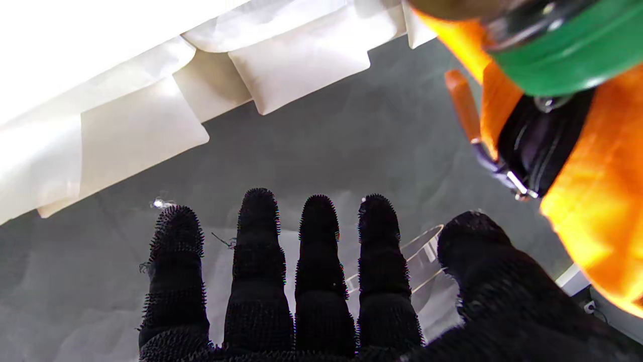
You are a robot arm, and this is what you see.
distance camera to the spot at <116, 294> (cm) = 51.9
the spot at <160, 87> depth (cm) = 55.4
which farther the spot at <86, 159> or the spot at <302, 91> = spot at <302, 91>
